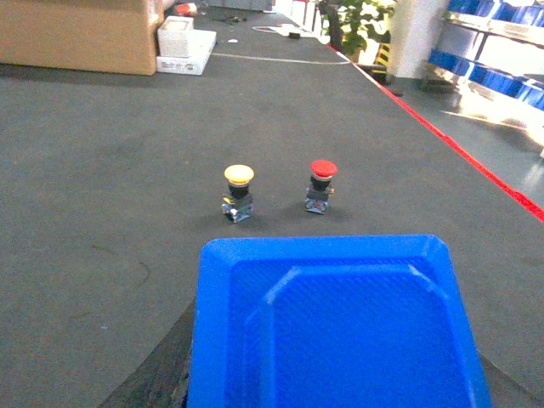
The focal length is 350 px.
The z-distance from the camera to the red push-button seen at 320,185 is 52 cm.
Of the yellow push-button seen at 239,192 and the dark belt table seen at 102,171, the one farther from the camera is the dark belt table.
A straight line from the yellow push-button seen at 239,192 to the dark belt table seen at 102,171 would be 28 cm long.
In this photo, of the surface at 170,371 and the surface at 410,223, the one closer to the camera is the surface at 170,371.
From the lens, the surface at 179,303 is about 39 cm away.
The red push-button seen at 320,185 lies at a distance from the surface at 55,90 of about 78 cm.
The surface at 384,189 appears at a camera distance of 64 cm.
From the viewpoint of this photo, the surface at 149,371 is 6 cm away.
